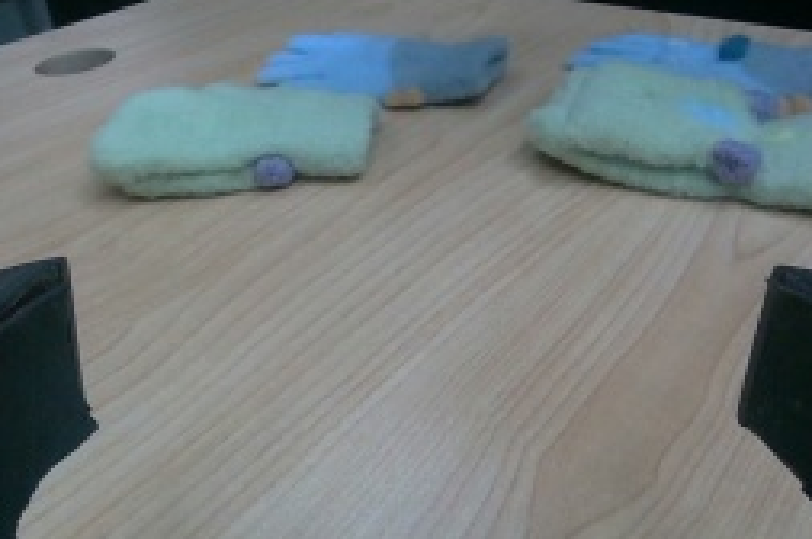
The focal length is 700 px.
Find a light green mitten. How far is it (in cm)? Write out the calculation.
Location: (216, 139)
Edges: (93, 145), (372, 131)
Size in the image = √((372 − 93)² + (145 − 131)²) = 279 px
Real size ≈ 10.9 cm
Depth = focal length × real size / size in the image = 700 × 10.9 / 279 = 27.3 cm
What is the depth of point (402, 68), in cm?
34.6
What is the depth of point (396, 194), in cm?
26.6
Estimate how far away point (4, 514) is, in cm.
7.6
